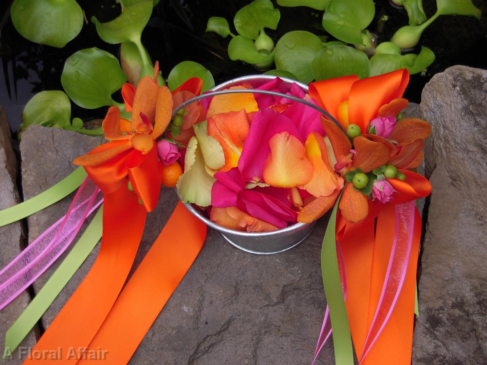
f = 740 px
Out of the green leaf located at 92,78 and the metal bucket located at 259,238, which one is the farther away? The green leaf.
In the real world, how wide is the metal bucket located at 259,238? About 0.150 meters.
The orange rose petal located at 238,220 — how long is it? About 0.055 meters.
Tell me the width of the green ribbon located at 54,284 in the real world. About 0.014 meters.
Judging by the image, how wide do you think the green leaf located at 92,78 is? About 0.064 meters.
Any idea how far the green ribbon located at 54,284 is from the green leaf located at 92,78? About 0.204 meters.
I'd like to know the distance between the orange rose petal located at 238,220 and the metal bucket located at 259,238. About 0.023 meters.
